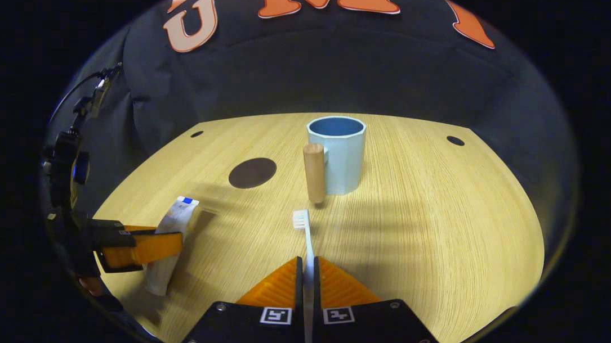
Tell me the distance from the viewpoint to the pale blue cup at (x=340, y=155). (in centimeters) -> 19.8cm.
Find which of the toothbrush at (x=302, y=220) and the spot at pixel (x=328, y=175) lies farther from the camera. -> The spot at pixel (x=328, y=175).
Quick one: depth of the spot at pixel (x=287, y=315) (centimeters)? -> 5.6cm.
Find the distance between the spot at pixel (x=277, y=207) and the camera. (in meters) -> 0.231m.
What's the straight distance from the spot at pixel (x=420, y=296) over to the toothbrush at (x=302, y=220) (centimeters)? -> 15.5cm.
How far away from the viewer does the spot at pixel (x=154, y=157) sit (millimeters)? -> 457mm.
